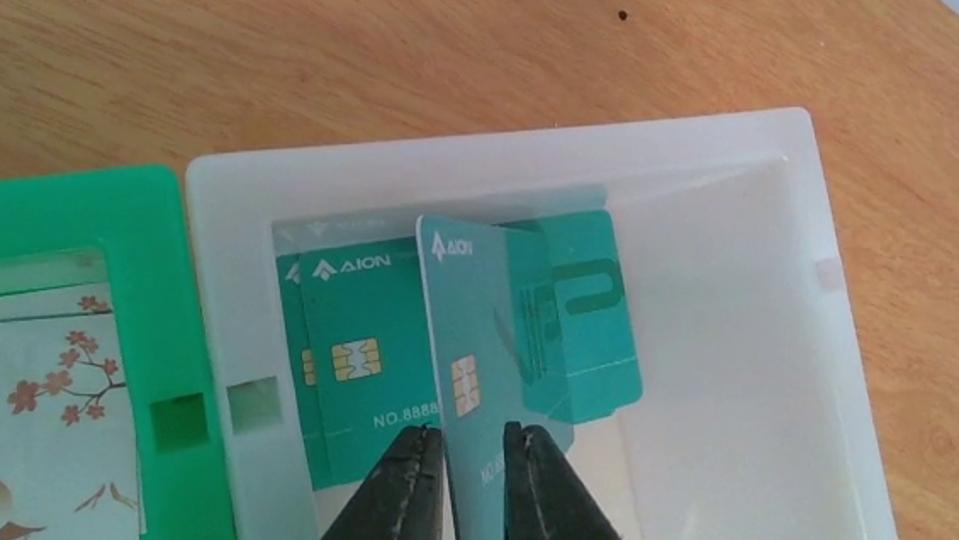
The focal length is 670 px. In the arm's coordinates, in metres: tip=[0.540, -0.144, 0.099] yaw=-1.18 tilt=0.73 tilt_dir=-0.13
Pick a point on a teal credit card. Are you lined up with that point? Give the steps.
Teal credit card: pixel (360, 289)
Where the gripper would land if it went straight down: (362, 415)
Offset right in the image ≈ -0.001 m
Offset up in the image ≈ 0.029 m
Image right, in the arm's axes = (cos(yaw), sin(yaw)) = (cos(-1.18), sin(-1.18)) = (0.381, -0.925)
Image up, in the arm's axes = (-sin(yaw), cos(yaw)) = (0.925, 0.381)
Move = offset right × image right + offset up × image up = -0.001 × (0.381, -0.925) + 0.029 × (0.925, 0.381) = (0.026, 0.012) m
Goal = tip + move = (0.540, -0.144) + (0.026, 0.012) = (0.566, -0.132) m
Distance to move = √(0.026² + 0.012²) = 0.029 m
Lined up (within 0.02 m)? 0.029 ≥ 0.02, so no
